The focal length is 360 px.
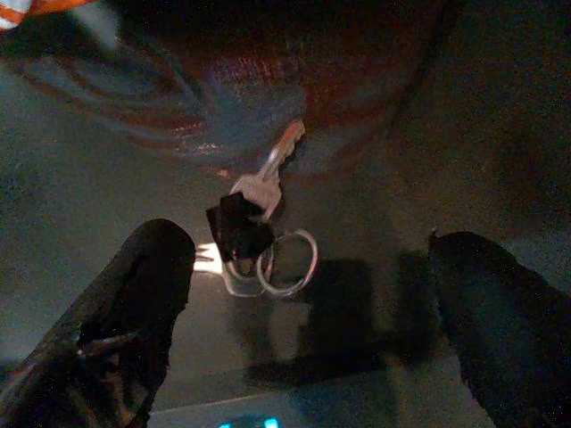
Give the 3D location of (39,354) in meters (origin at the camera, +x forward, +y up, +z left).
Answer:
(0.058, -0.023, 0.040)

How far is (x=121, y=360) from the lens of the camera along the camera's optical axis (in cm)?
6.2

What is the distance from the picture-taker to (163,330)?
0.248ft

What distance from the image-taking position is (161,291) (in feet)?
0.271

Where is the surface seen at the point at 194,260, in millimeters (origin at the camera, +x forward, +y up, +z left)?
(108, -15, 28)

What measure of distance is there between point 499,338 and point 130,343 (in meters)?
0.070

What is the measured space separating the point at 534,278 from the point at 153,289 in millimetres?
79

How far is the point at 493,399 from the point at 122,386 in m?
0.069

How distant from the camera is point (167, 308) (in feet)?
0.266

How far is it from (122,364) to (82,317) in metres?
0.011

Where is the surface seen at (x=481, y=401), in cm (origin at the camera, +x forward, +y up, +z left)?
(7.3, -3.9, -4.0)

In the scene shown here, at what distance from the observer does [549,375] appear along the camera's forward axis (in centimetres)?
5.9

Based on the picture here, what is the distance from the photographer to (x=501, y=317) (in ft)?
0.232

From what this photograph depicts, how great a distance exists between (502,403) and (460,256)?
31 millimetres

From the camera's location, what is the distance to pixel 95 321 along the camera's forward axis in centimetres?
6.2

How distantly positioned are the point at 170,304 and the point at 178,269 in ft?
0.038

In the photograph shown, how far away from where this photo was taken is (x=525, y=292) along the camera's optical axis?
0.069 m

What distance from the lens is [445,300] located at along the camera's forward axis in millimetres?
88
